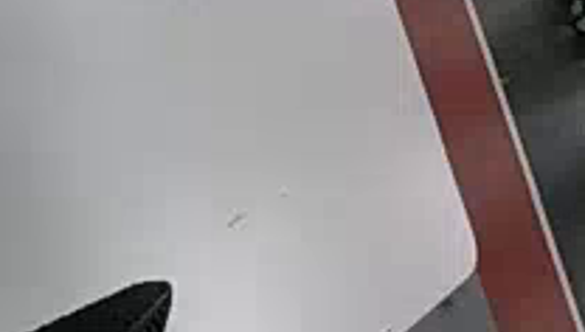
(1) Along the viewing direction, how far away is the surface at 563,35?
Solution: 441 centimetres.
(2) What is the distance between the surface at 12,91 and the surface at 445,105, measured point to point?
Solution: 232 centimetres.
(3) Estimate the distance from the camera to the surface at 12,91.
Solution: 34 centimetres.
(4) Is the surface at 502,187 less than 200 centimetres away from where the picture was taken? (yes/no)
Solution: No.
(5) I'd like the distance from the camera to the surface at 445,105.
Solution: 251 centimetres.
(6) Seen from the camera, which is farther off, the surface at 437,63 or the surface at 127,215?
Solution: The surface at 437,63.
